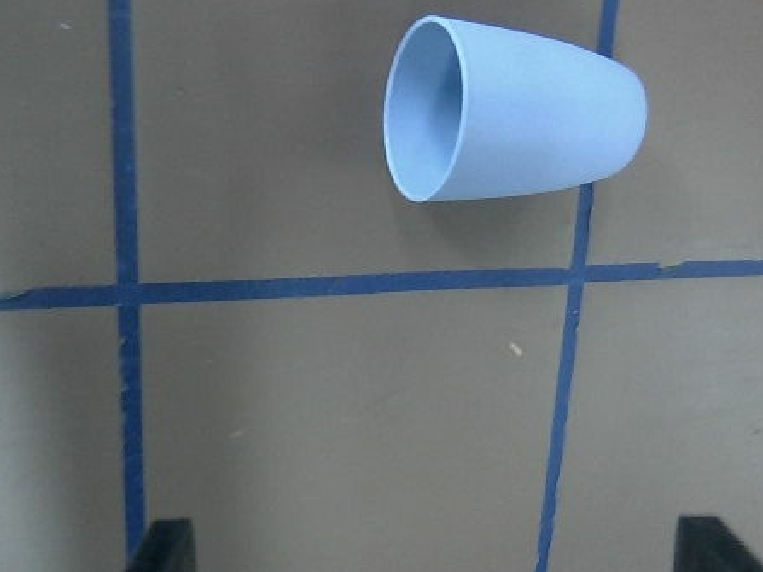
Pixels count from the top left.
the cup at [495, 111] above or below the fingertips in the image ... Above.
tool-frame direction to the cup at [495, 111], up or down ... Up.
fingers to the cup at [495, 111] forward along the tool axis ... 18.9 cm.
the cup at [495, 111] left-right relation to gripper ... Right.
